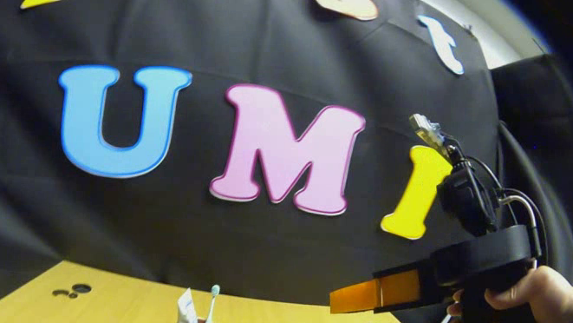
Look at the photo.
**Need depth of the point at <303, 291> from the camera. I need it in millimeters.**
729

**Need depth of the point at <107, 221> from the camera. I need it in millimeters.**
587

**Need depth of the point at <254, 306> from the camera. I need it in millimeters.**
678

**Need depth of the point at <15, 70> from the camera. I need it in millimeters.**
461

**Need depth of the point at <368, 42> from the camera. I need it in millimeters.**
732

